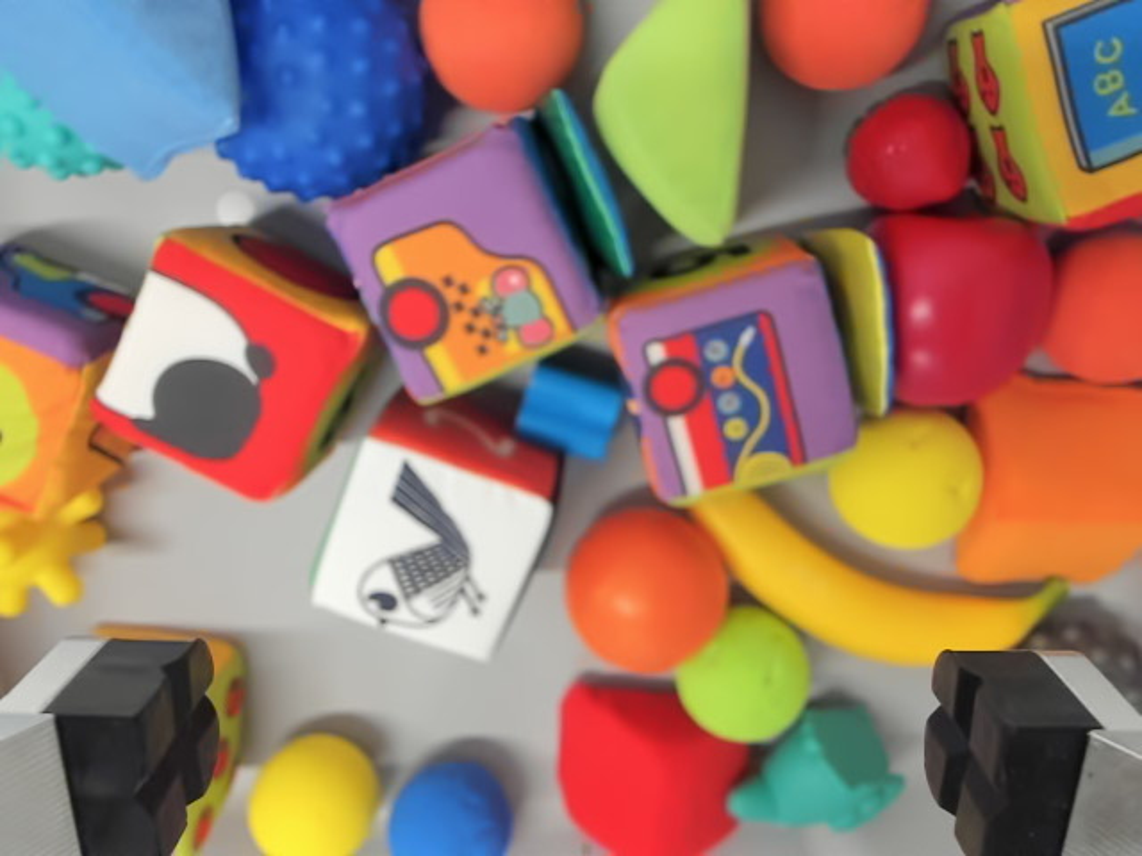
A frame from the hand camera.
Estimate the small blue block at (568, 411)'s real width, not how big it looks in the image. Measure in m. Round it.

0.04 metres

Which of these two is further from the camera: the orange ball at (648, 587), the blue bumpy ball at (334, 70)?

The orange ball

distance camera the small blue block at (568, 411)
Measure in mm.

385 millimetres

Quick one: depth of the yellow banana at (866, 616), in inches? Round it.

16 inches

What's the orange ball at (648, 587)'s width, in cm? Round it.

7 centimetres

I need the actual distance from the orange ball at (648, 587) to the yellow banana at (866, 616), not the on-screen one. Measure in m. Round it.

0.11 metres

